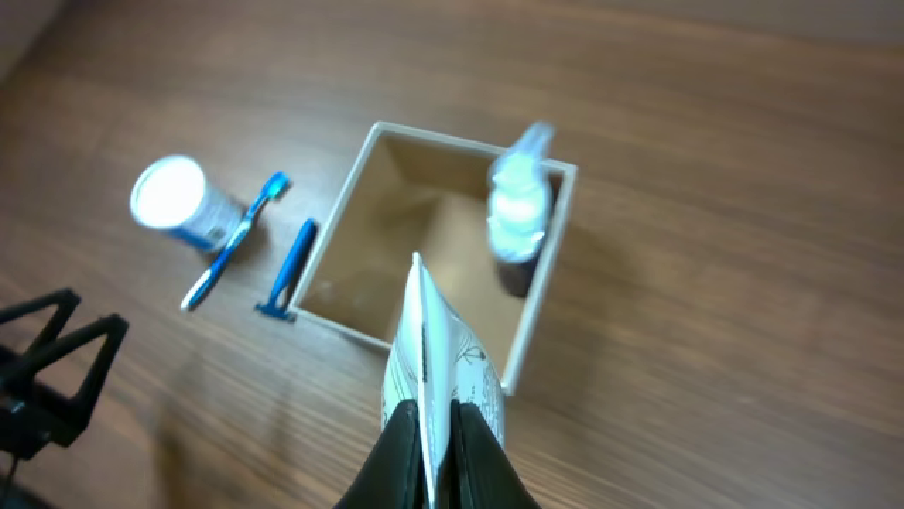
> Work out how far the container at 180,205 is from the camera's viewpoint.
46 cm
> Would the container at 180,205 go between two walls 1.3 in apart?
No
